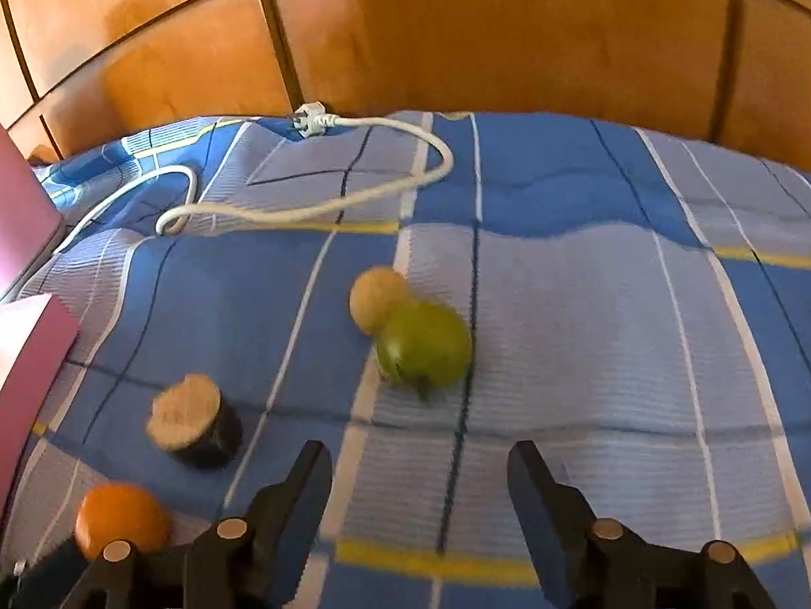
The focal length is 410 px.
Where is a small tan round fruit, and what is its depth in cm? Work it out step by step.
Position in the image: (381, 287)
Endpoints: (353, 321), (396, 272)
Size in pixels = √((396 − 353)² + (321 − 272)²) = 65 px
Physical size ≈ 2.6 cm
Depth = focal length × physical size ÷ size in pixels = 410 × 2.6 ÷ 65 = 16.4 cm
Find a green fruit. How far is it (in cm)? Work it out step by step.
Position in the image: (425, 341)
Endpoints: (383, 325), (467, 368)
Size in pixels = √((467 − 383)² + (368 − 325)²) = 94 px
Physical size ≈ 3.2 cm
Depth = focal length × physical size ÷ size in pixels = 410 × 3.2 ÷ 94 = 14.0 cm
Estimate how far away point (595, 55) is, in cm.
24.8
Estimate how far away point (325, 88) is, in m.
0.306
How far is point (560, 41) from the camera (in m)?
0.246
